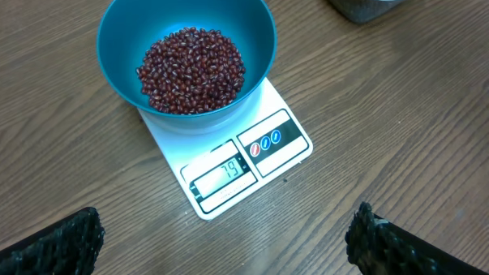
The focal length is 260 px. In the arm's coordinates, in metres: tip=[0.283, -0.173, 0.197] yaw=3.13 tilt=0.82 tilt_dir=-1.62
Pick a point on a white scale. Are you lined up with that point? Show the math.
White scale: at (226, 156)
Spot straight below the gripper: (223, 227)
Error right in the image ≈ 0.002 m
Error up in the image ≈ 0.074 m
Image right, in the arm's axes = (cos(yaw), sin(yaw)) = (cos(3.13), sin(3.13)) = (-1.000, 0.012)
Image up, in the arm's axes = (-sin(yaw), cos(yaw)) = (-0.012, -1.000)
Move = error right × image right + error up × image up = 0.002 × (-1.000, 0.012) + 0.074 × (-0.012, -1.000) = (-0.003, -0.074) m
New position = tip + move = (0.283, -0.173) + (-0.003, -0.074) = (0.280, -0.247) m
Length of the move = √((-0.003)² + (-0.074)²) = 0.074 m
Lined up (within 0.02 m)? 0.074 ≥ 0.02, so no
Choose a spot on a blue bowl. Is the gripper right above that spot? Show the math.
Blue bowl: at (154, 8)
Spot straight below the gripper: (223, 227)
Error right in the image ≈ -0.082 m
Error up in the image ≈ 0.227 m
Image right, in the arm's axes = (cos(yaw), sin(yaw)) = (cos(3.13), sin(3.13)) = (-1.000, 0.012)
Image up, in the arm's axes = (-sin(yaw), cos(yaw)) = (-0.012, -1.000)
Move = error right × image right + error up × image up = -0.082 × (-1.000, 0.012) + 0.227 × (-0.012, -1.000) = (0.079, -0.228) m
New position = tip + move = (0.283, -0.173) + (0.079, -0.228) = (0.362, -0.401) m
Length of the move = √(0.079² + (-0.228)²) = 0.241 m
Lined up (within 0.02 m)? 0.241 ≥ 0.02, so no
